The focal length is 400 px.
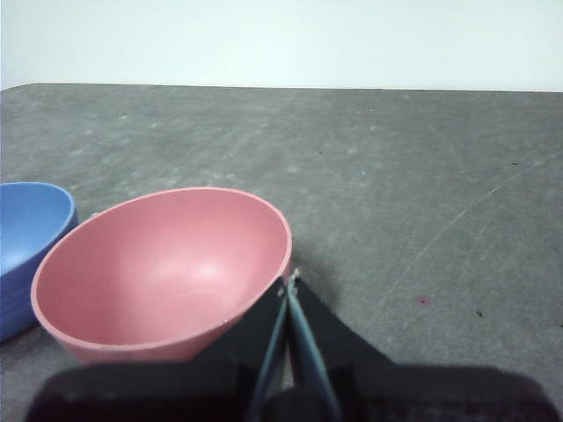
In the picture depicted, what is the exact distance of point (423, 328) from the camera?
0.891 ft

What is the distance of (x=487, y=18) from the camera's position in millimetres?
646

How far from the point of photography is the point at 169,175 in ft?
1.605

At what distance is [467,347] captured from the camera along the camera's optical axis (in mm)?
257

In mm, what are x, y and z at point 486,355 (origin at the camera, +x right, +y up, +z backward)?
(125, -92, -251)

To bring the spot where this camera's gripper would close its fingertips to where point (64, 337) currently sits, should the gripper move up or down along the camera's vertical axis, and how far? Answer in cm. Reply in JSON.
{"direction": "down", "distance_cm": 2.8}

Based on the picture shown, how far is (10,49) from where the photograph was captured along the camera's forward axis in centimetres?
91.0

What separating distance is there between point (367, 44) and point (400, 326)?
1.915 feet

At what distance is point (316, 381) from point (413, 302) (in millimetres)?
226

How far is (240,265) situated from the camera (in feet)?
0.945

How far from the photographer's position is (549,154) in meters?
0.472

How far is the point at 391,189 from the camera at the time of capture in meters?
0.428

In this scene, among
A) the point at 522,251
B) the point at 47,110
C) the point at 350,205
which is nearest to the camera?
the point at 522,251

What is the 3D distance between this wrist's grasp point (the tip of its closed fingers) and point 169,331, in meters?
0.163

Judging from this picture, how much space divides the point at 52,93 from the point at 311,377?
3.115ft

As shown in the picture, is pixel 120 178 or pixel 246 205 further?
pixel 120 178

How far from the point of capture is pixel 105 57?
86.3cm

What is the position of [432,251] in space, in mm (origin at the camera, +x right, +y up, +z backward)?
(122, -35, -338)

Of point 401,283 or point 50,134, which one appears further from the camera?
point 50,134

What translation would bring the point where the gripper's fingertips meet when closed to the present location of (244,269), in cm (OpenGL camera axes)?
(-3.2, -1.7, -15.2)

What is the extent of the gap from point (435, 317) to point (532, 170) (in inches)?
10.31

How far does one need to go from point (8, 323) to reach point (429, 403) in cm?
29.3

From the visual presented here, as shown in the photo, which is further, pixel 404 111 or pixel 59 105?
pixel 59 105

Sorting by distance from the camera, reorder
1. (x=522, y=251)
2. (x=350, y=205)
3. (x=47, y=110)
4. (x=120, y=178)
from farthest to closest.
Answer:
(x=47, y=110) → (x=120, y=178) → (x=350, y=205) → (x=522, y=251)

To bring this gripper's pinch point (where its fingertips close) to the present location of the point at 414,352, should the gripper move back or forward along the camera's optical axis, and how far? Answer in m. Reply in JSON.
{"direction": "forward", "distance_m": 0.122}

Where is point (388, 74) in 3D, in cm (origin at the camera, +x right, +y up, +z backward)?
(18.4, 25.0, -73.2)

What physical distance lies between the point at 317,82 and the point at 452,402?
770 mm
